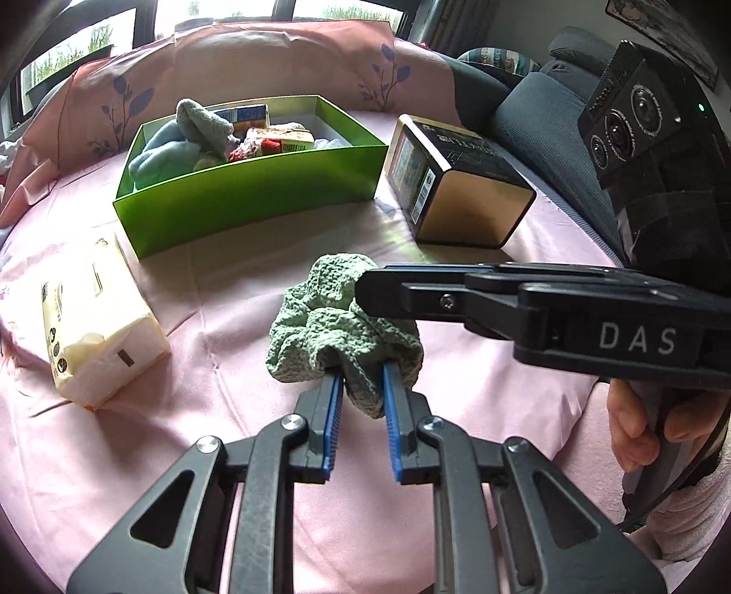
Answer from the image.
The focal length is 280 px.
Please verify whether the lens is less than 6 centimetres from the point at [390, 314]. no
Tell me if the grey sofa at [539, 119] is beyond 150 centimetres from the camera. no
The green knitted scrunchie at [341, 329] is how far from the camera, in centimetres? 12.0 centimetres or so.
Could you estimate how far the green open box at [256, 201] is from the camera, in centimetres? Around 23.6 centimetres.
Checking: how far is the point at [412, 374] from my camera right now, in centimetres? I'd say 12.2 centimetres.
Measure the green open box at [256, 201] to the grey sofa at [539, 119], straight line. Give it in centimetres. They're about 87.4 centimetres apart.
